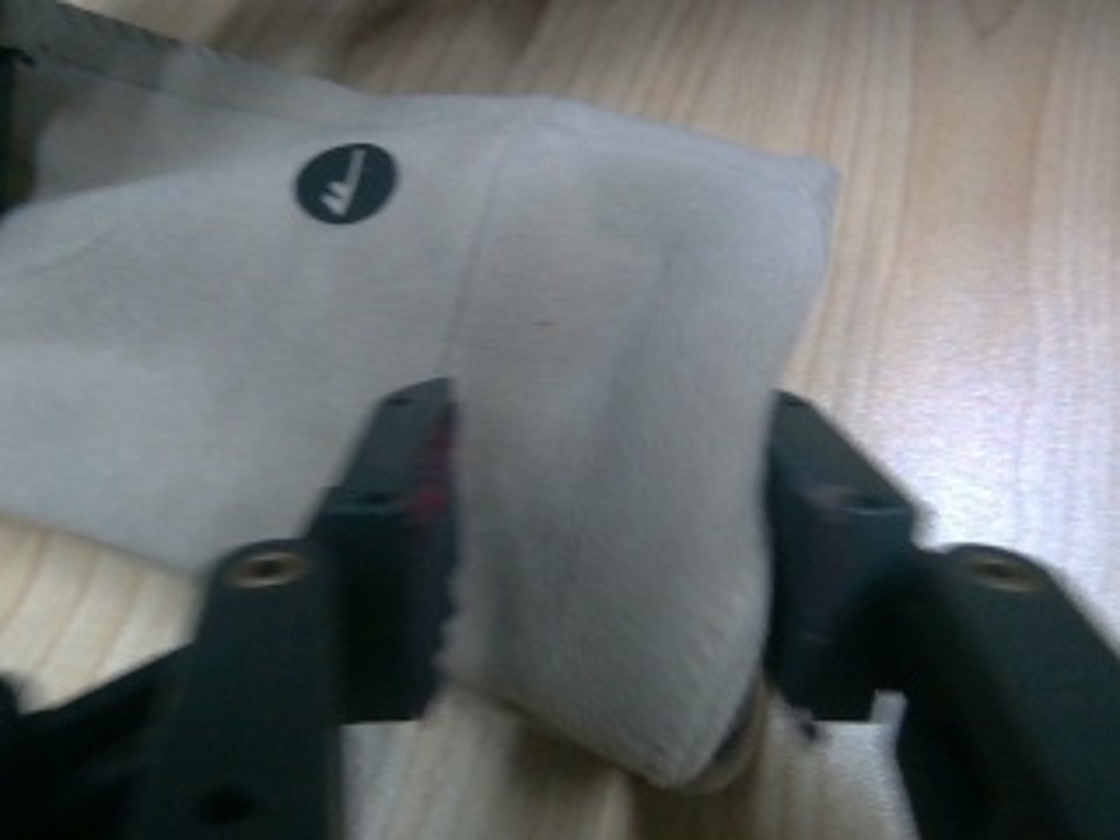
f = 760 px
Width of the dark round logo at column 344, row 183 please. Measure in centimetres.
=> 1.5 centimetres, roughly.
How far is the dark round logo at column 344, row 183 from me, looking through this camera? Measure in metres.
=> 0.115 metres, roughly.
